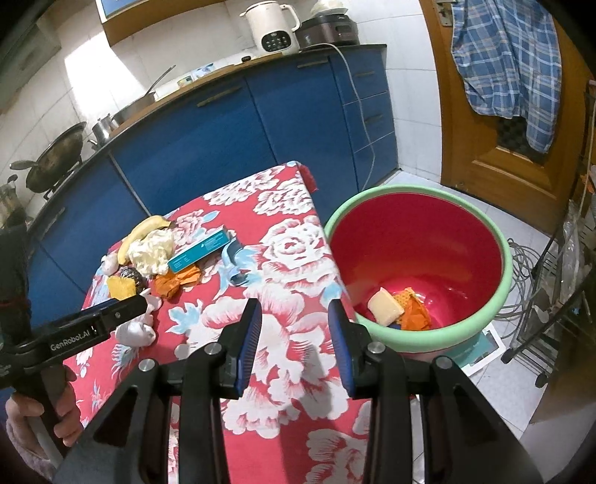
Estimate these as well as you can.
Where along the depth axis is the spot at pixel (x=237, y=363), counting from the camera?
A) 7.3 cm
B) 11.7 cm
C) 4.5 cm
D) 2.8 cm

A

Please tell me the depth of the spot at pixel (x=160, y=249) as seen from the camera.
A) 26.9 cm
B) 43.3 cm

A

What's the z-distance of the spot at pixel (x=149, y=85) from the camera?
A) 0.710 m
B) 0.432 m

A

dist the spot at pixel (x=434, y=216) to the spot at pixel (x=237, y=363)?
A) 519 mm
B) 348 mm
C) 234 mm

B

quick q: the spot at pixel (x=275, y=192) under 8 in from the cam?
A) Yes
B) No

B

